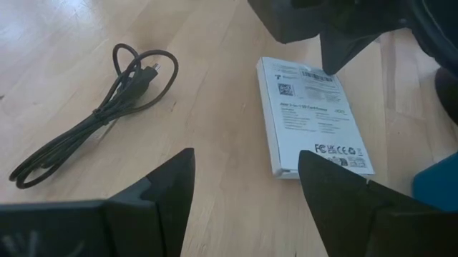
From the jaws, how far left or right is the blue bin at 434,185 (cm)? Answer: Right 15.2 centimeters.
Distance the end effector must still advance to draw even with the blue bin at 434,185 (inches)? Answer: Approx. 2.3 inches.
